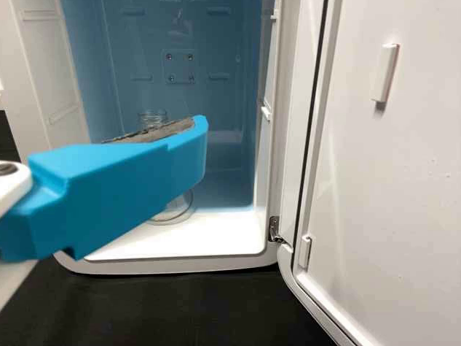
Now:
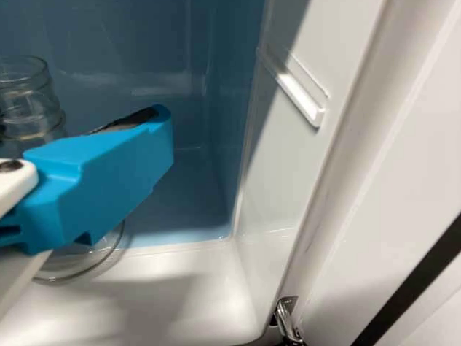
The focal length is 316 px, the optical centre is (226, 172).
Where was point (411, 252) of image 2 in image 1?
[302, 161]
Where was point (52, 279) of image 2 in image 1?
[154, 223]
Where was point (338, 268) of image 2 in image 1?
[287, 186]
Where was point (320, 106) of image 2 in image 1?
[270, 113]
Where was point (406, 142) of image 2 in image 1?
[294, 119]
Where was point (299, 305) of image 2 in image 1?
[278, 220]
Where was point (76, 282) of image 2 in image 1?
[166, 225]
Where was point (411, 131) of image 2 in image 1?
[295, 114]
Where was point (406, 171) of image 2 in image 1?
[296, 129]
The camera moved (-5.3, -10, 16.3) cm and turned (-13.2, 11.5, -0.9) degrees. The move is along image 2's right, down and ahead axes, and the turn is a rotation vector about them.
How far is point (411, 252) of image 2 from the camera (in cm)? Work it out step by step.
Match in image 1: (302, 161)
Lens distortion: small
With the camera's turn undone = (302, 161) rotated by (13.2, -11.5, 0.9) degrees = (239, 88)
Disparity in x = 239 - 411 = -172 px
Pixels from centre = 239 - 226 = 13 px
Depth = (focal length × move right - pixels from centre × move ahead) / disparity = (316 × (-5.3) - 13 × 16.3) / (-172) = (-1674.8 - 211.9) / (-172) = -1886.7 / (-172) = 11.0 cm
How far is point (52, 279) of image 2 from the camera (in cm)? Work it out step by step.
Match in image 1: (154, 223)
Lens distortion: small
With the camera's turn undone = (154, 223) rotated by (13.2, -11.5, 0.9) degrees = (84, 149)
Disparity in y = 149 - 279 = -130 px
Pixels from centre = 149 - 172 = -23 px
Depth = (focal length × move down - pixels from centre × move ahead) / disparity = (316 × (-10) - (-23) × 16.3) / (-130) = (-3160 - (-374.9)) / (-130) = -2785.1 / (-130) = 21.4 cm
